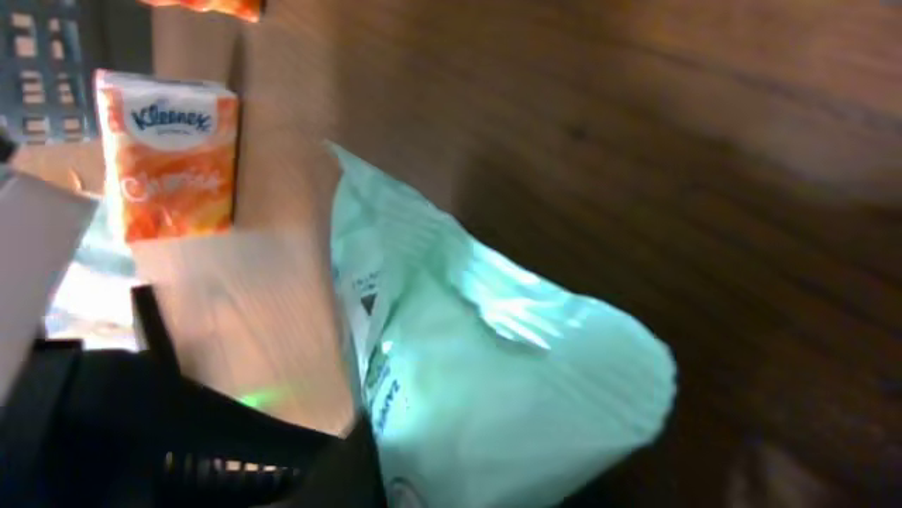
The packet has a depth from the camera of 7.8 cm.
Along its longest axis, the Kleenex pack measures 7.3 cm.
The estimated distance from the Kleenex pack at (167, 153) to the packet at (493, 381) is 19.0 cm.
